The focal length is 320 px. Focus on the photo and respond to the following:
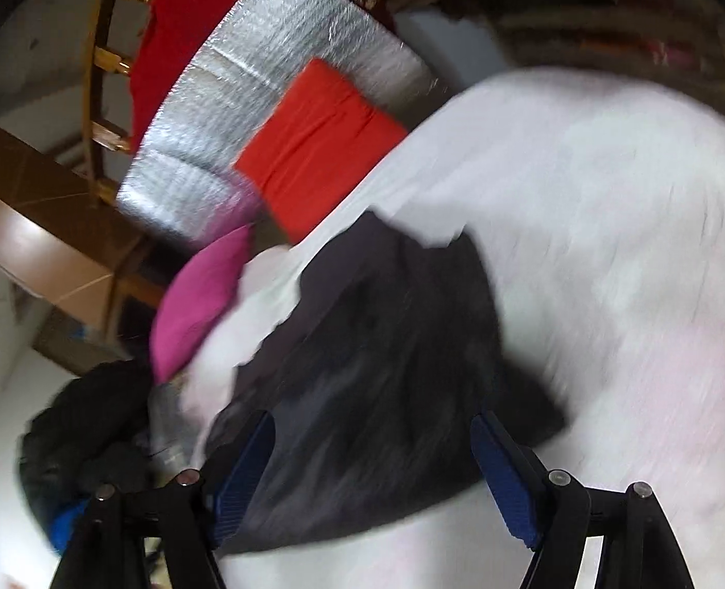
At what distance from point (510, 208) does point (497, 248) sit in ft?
0.15

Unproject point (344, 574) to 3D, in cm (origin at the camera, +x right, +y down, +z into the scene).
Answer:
(-1.5, 21.1, 17.0)

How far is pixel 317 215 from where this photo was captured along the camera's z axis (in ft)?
2.39

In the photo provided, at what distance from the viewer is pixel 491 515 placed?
0.13 m

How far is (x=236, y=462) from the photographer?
7.6 centimetres

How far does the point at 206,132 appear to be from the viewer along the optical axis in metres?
0.79

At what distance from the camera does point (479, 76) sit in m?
0.74

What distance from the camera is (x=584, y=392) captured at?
144 mm

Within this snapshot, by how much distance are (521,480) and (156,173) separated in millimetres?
1140

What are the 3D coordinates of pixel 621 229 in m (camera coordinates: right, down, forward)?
(0.181, -0.052, 0.165)

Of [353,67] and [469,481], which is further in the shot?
[353,67]

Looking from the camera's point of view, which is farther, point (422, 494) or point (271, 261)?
point (271, 261)

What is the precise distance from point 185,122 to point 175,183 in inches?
8.39

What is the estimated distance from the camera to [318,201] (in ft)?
2.37

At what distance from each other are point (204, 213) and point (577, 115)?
105.2 centimetres

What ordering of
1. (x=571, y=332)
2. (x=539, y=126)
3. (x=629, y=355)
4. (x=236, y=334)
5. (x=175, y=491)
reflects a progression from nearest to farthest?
(x=175, y=491)
(x=629, y=355)
(x=571, y=332)
(x=539, y=126)
(x=236, y=334)

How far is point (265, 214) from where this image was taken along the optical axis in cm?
100.3
